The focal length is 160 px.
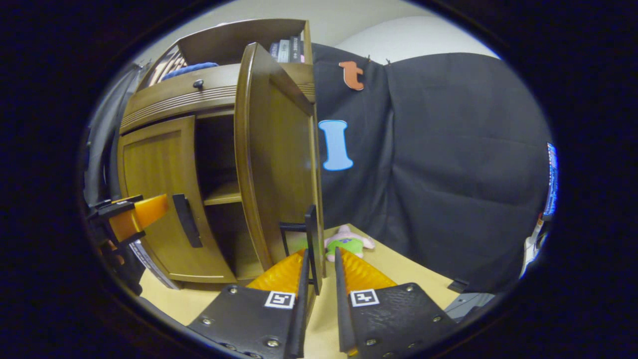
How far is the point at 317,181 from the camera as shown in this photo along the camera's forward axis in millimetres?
374

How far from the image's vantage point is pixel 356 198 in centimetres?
90.3

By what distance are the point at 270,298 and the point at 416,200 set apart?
93.8 cm

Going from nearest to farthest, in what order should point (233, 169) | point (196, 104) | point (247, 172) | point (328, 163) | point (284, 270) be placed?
point (284, 270) < point (247, 172) < point (196, 104) < point (233, 169) < point (328, 163)

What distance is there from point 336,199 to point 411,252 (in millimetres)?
688

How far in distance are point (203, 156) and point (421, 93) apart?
118.6cm

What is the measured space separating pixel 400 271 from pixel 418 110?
0.922 m

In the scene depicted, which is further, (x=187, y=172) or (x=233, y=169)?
(x=233, y=169)

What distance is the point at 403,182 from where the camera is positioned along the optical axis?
0.874 m

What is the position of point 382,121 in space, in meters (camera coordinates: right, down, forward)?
(0.389, -0.436, 0.859)

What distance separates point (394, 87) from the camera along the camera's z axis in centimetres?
81.1

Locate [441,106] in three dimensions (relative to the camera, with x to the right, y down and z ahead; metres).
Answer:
(0.648, -0.462, 0.554)

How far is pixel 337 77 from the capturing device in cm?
73.5

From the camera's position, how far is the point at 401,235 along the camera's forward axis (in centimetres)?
94.2

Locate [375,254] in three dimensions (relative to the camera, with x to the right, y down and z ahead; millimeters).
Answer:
(222, 317, 541)

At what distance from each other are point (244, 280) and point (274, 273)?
396 millimetres

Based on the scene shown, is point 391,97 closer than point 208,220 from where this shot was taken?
No

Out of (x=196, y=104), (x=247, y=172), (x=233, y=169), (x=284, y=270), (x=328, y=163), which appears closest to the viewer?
(x=284, y=270)

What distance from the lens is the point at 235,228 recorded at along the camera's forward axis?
2.125 feet

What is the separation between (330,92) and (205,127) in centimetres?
67.9

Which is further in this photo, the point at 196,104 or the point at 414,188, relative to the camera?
the point at 414,188

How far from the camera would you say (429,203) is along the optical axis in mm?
709

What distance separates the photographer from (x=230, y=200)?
0.314m
